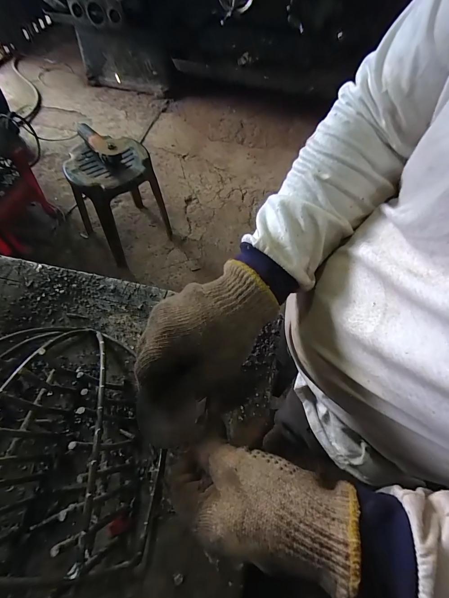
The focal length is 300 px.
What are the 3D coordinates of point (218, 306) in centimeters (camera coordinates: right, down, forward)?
(-0.5, 0.6, 24.6)

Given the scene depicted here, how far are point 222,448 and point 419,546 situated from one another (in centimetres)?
13.3

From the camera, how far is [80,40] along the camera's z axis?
5.878 ft

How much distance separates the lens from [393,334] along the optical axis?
8.02 inches

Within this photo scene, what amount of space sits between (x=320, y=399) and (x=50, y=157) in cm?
195.6

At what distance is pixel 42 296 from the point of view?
1.168 ft

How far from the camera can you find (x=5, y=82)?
6.193 feet

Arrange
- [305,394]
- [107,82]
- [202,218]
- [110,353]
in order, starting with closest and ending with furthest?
[110,353] < [305,394] < [202,218] < [107,82]

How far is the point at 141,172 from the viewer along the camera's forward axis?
1.13 meters

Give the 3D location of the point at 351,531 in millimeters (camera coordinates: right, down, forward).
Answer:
(76, 140, 178)

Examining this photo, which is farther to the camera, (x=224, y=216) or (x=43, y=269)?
(x=224, y=216)

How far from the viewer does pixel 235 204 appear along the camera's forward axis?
1.64m

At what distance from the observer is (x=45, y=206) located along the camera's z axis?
1470 millimetres

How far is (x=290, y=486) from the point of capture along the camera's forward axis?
0.643 feet

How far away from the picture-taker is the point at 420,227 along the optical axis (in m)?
0.20

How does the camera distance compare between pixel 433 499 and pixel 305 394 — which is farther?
pixel 305 394

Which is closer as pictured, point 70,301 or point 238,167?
point 70,301

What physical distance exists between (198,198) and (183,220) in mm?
189

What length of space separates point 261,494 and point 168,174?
1.78 metres

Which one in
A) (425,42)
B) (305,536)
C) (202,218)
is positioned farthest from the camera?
(202,218)

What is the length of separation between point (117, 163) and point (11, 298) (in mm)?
904

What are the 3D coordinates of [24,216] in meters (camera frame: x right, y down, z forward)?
(-0.977, -0.406, 1.448)

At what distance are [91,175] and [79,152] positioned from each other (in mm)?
136
